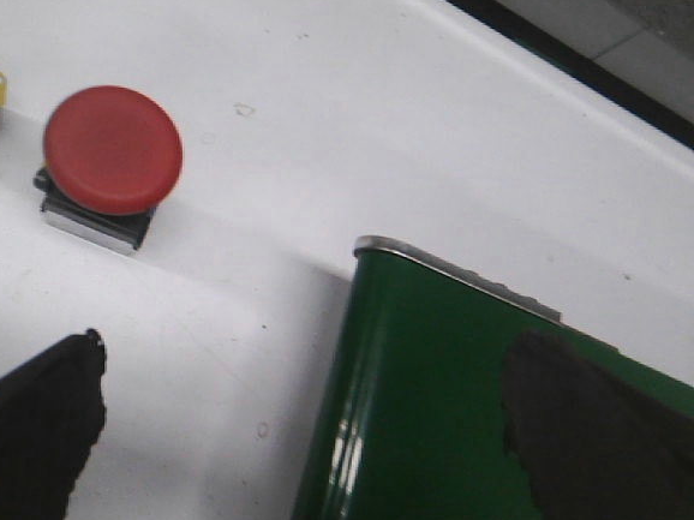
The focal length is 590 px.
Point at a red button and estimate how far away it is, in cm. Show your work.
Pixel: (111, 142)
Endpoints: (45, 150), (181, 150)
Apparent size = 181 - 45 = 136 px
True size: about 3.8 cm
Depth = focal length * true size / apparent size = 590 * 3.8 / 136 = 16.5 cm
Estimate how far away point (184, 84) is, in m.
0.262
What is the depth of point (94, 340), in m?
0.102
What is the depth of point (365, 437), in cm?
18.8
